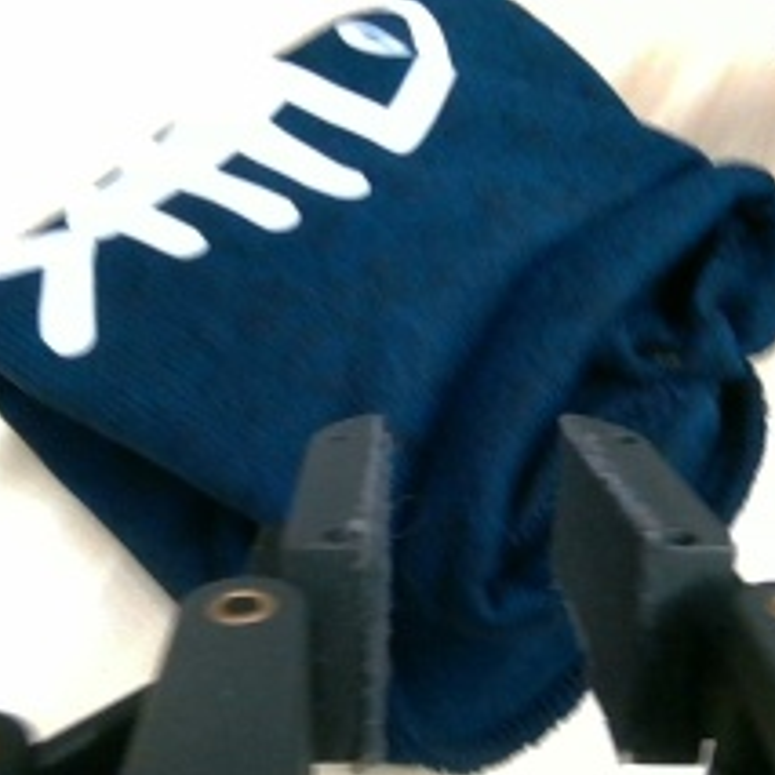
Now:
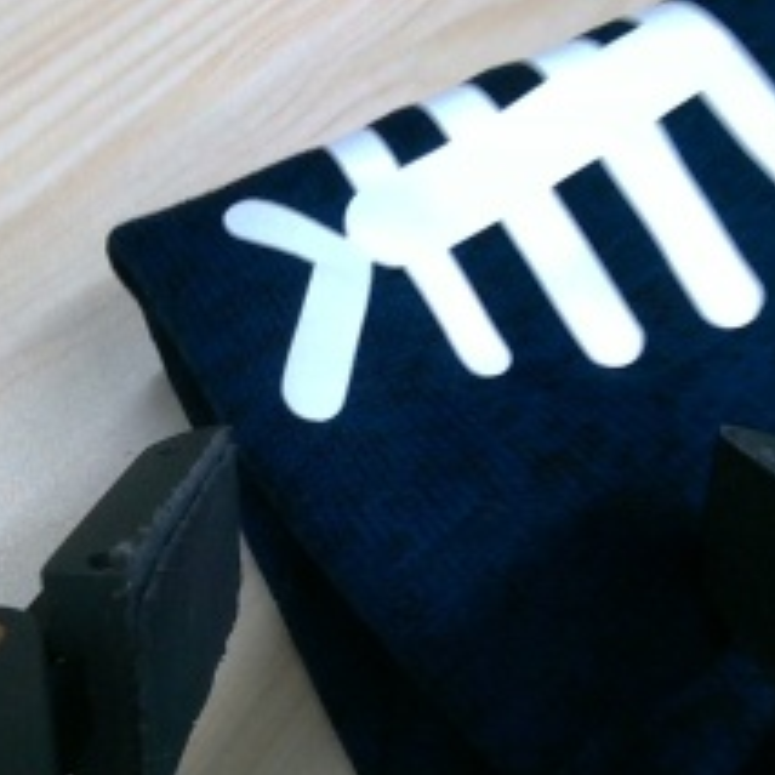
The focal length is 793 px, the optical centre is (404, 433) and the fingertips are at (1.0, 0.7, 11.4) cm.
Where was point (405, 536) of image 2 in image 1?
[165, 401]
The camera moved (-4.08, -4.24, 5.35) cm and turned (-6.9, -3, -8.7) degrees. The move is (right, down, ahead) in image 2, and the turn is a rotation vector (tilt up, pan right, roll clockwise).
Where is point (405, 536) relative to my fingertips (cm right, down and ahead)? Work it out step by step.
Match in image 1: (165, 401)
Lens distortion: small
With the camera's turn undone = (165, 401) rotated by (6.9, 3, 8.7) degrees = (221, 273)
Shift in y = 273 − 536 = -263 px
Pixels from centre = 273 − 433 = -160 px
Depth = (focal length × move down − pixels from centre × move ahead) ÷ shift = (793 × (-4.24) − (-160) × 5.35) ÷ (-263) = (-3362.32 − (-856)) ÷ (-263) = -2506.32 ÷ (-263) = 9.5 cm
Right of the camera = (x − centre x) × depth ÷ focal length = (405 − 404) × 9.5 ÷ 793 = 0.0 cm
Down from the camera = (y − centre y) × depth ÷ focal length = (536 − 433) × 9.5 ÷ 793 = 1.2 cm
From the fingertips = (right, down, depth) − fingertips = (0.0, 1.2, 9.5) − (1.0, 0.7, 11.4) = (-1.0, 0.5, -1.9) cm
Would the fingertips close on that exact spot? yes
